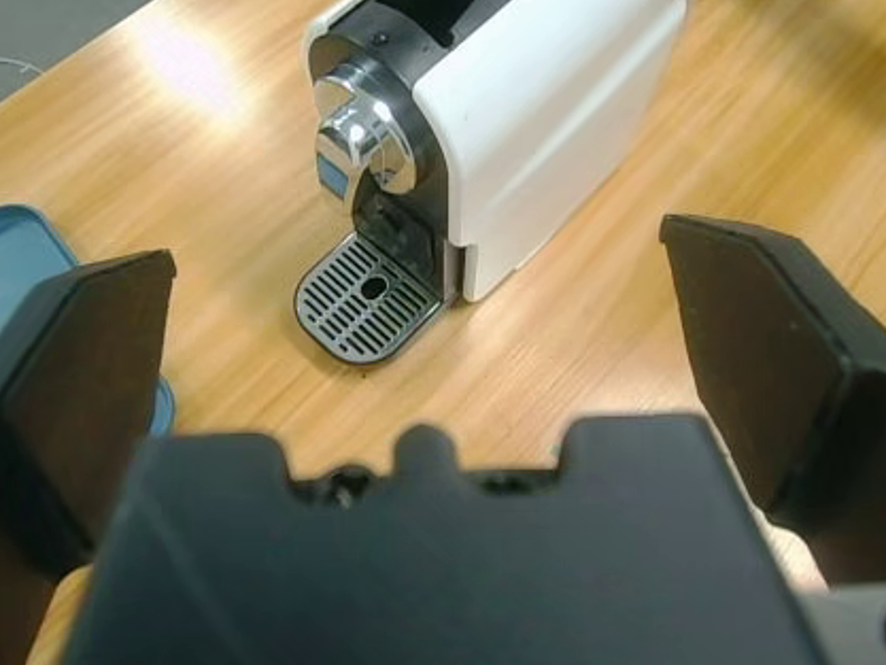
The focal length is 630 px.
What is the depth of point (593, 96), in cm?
33.8
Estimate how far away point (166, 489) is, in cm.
5.5
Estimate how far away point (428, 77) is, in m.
0.247
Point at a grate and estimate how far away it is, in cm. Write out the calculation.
Location: (360, 300)
Endpoints: (320, 261), (402, 344)
Apparent size = sqrt((402 - 320)**2 + (344 - 261)**2) = 117 px
True size ~ 8.1 cm
Distance from the camera = focal length * true size / apparent size = 630 * 8.1 / 117 = 43.6 cm
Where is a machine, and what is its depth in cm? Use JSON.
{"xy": [487, 75], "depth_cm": 26.0}
